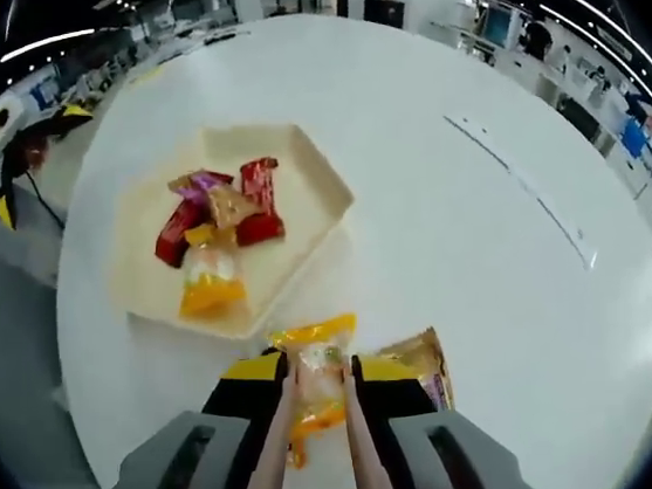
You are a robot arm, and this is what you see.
est. distance the cream hexagonal tray located at column 318, row 206 to the brown-gold packet located at column 419, row 358	0.136 m
lens-to-brown-gold packet located at column 419, row 358 distance	0.133 m
the round white table located at column 477, row 259 camera range	0.182 m
measured depth of the cream hexagonal tray located at column 318, row 206	0.199 m
point-to-point distance the round white table located at column 477, row 259–the yellow-orange snack packet located at column 316, row 370	0.156 m
